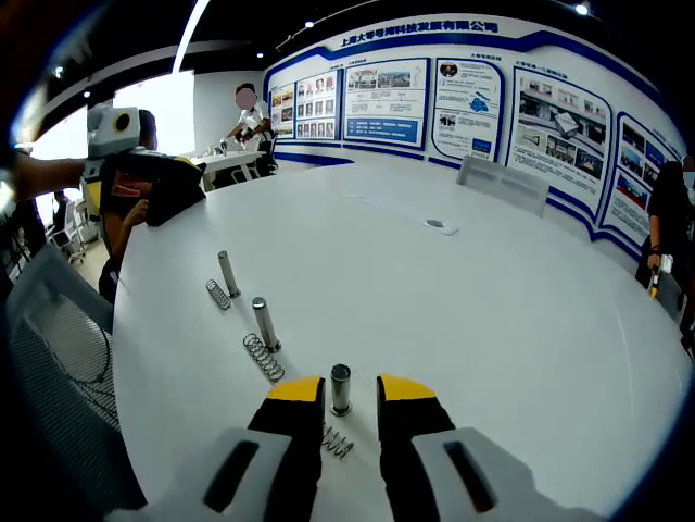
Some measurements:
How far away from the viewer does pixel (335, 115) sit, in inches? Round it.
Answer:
From the lens, pixel (335, 115) is about 101in away.
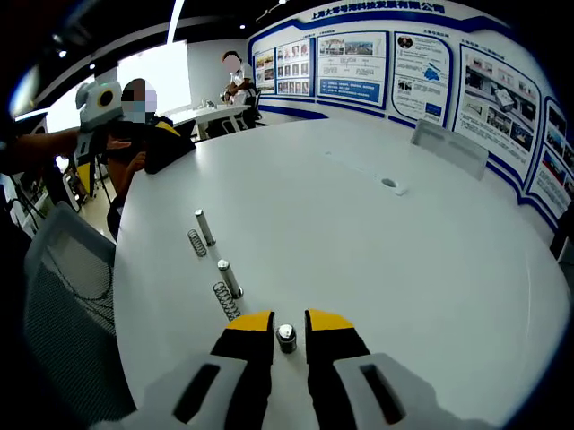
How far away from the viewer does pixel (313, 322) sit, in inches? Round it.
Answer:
From the lens, pixel (313, 322) is about 3in away.
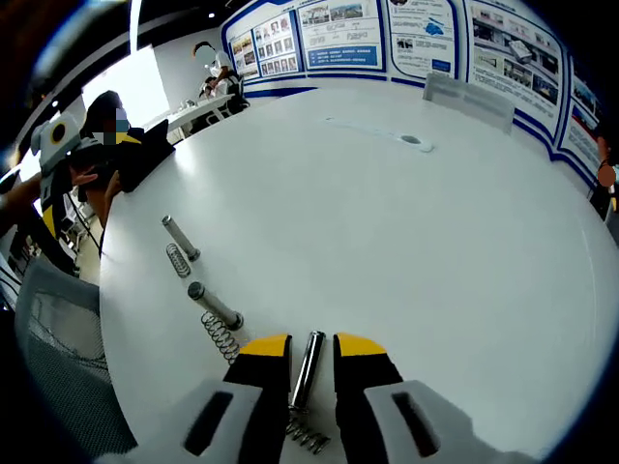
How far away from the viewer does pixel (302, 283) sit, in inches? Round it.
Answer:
From the lens, pixel (302, 283) is about 6in away.
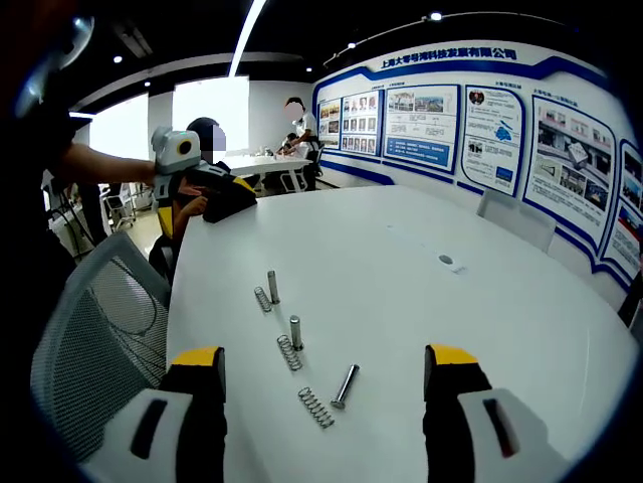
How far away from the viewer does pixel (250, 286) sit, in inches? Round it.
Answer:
From the lens, pixel (250, 286) is about 14in away.
